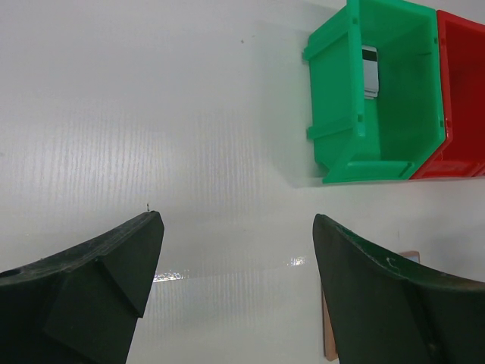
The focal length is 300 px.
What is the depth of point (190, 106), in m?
0.282
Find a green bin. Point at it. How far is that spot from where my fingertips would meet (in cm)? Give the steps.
Where the fingertips would meet: pixel (236, 217), depth ≈ 15.0 cm
Green bin: pixel (380, 138), depth ≈ 36.9 cm
Forward = object depth − fingertip depth = 36.9 − 15.0 = 21.9 cm
Right of the fingertips ≈ 17.2 cm
Down from the fingertips ≈ -7.4 cm
Total distance = √(forward² + right² + down²) = √(21.9² + 17.2² + (-7.4)²) = 28.8 cm
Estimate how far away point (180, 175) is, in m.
0.275
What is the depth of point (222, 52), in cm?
29.7
